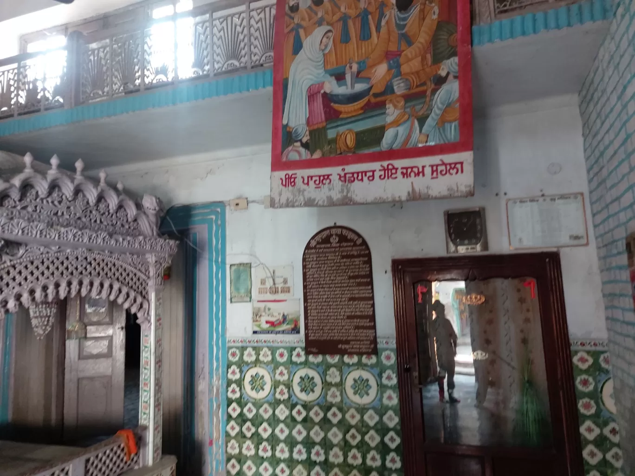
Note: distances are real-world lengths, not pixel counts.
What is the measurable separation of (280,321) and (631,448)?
2.30 metres

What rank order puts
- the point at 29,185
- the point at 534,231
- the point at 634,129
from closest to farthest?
1. the point at 634,129
2. the point at 29,185
3. the point at 534,231

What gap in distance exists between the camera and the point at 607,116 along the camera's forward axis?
85.4 inches

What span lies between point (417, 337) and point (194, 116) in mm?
2235

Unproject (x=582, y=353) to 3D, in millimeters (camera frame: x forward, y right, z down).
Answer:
(2635, 1661, 726)

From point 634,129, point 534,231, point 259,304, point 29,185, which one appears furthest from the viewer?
point 259,304

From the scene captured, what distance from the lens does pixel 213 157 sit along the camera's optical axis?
3.70m

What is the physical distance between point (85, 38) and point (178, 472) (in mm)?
3521

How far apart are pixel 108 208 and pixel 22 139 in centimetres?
138

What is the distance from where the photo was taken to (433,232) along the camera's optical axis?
302cm

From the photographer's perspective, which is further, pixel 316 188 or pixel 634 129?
pixel 316 188

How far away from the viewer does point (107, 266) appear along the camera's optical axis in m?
2.65

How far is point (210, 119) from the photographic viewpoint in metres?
3.03

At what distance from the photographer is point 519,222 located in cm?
284

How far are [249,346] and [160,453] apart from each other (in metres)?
0.94

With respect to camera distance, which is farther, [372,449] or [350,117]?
[372,449]

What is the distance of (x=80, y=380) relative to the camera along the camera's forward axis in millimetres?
3590

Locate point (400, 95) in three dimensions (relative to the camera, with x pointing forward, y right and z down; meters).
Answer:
(2.31, 0.46, -0.79)

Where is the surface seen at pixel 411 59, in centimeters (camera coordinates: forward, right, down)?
(233, 52, -99)

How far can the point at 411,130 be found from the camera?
226cm

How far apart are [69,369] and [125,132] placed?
2.06 metres

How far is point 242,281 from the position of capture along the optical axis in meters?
3.46

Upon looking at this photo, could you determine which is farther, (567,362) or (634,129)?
(567,362)
